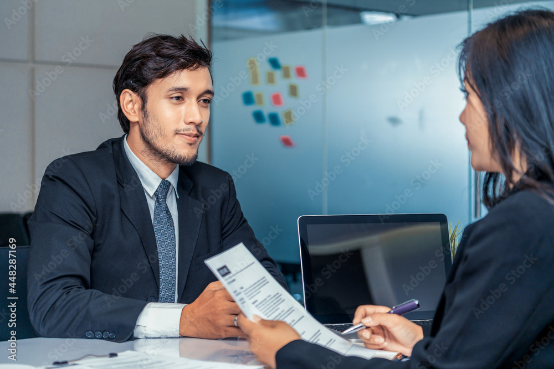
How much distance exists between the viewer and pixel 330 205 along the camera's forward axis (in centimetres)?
428

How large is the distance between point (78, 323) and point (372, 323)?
2.22 feet

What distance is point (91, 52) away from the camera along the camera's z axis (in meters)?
3.16

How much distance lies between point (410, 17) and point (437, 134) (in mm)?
892

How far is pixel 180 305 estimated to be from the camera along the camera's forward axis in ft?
4.30

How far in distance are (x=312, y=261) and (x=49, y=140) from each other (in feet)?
7.21

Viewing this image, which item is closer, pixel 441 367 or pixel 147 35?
pixel 441 367

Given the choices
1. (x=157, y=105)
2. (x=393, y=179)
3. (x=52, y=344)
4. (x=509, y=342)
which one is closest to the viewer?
(x=509, y=342)

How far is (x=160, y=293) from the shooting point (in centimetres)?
160

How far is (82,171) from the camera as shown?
157 centimetres

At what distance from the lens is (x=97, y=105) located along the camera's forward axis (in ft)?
10.5

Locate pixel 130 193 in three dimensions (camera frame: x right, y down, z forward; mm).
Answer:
(-441, 28, 1616)

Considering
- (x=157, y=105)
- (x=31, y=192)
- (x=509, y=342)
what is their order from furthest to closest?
(x=31, y=192)
(x=157, y=105)
(x=509, y=342)

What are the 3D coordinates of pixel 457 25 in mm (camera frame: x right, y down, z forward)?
(1213, -1070, 3615)

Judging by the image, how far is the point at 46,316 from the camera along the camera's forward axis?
1.29 metres

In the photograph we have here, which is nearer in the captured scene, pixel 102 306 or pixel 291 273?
pixel 102 306

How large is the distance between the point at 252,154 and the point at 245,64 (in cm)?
78

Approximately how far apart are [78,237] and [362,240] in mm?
762

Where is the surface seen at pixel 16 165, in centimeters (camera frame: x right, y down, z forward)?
(-143, -11, 295)

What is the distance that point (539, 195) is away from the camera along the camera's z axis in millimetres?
793

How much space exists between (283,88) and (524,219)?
3.81 meters

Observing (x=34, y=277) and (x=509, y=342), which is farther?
(x=34, y=277)

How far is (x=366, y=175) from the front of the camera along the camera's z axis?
4.08m
